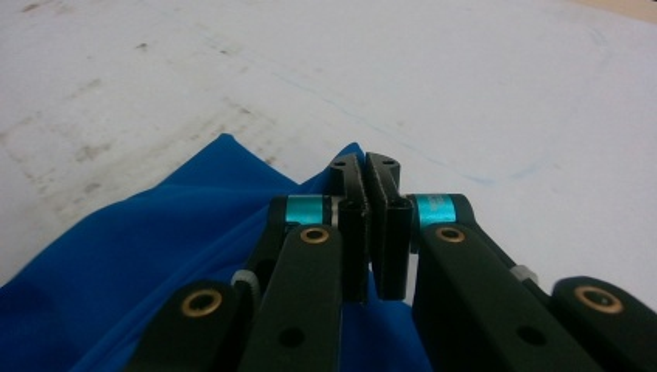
Q: At what distance from the camera does the blue cloth at [154, 256] appear?
A: About 0.153 metres
Q: Does the camera see the spot at [59, 155] at a greater distance than the spot at [577, 205]? Return a boolean.
A: True
Q: Quick one: depth of the spot at [547, 135]?
A: About 0.191 metres
